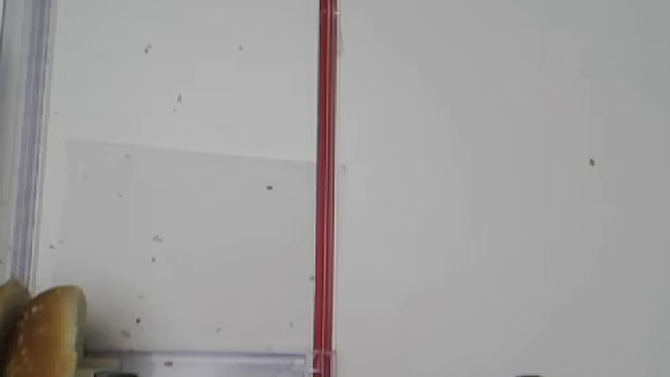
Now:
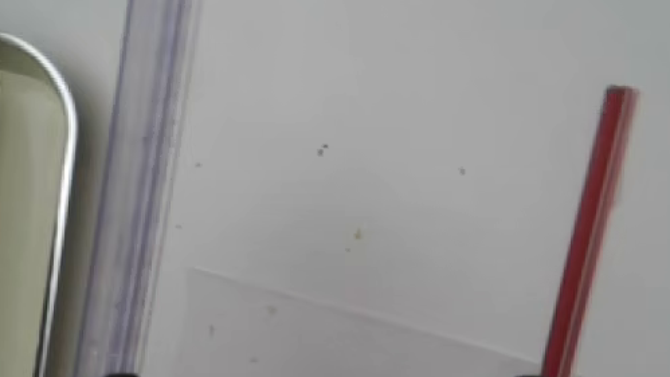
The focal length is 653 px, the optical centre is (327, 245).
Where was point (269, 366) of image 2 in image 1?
[132, 198]
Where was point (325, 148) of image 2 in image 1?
[149, 47]
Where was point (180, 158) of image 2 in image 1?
[52, 69]
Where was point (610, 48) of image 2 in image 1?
out of view
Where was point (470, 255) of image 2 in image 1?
[257, 100]
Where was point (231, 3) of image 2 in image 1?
out of view
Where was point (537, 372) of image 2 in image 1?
[317, 169]
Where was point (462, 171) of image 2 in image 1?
[241, 48]
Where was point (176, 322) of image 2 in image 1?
[62, 178]
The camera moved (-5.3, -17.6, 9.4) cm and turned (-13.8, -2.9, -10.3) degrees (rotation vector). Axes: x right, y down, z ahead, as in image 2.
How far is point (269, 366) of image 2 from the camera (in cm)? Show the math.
Same point in image 1: (132, 198)
Lens distortion: small
Without the rotation = (132, 198) rotated by (13.8, 2.9, 10.3) degrees = (184, 3)
Disparity in y = 3 - 366 = -363 px
Pixels from centre = 3 - 245 = -242 px
Depth = (focal length * move down - pixels from centre * move ahead) / disparity = (653 * (-17.6) - (-242) * 9.4) / (-363) = (-11492.8 - (-2274.8)) / (-363) = -9218 / (-363) = 25.4 cm
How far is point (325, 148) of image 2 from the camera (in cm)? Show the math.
Same point in image 1: (149, 47)
Lens distortion: small
Without the rotation = (149, 47) rotated by (13.8, 2.9, 10.3) degrees = (223, -168)
Disparity in y = -168 - 148 = -316 px
Pixels from centre = -168 - 245 = -413 px
Depth = (focal length * move down - pixels from centre * move ahead) / disparity = (653 * (-17.6) - (-413) * 9.4) / (-316) = (-11492.8 - (-3882.2)) / (-316) = -7610.6 / (-316) = 24.1 cm
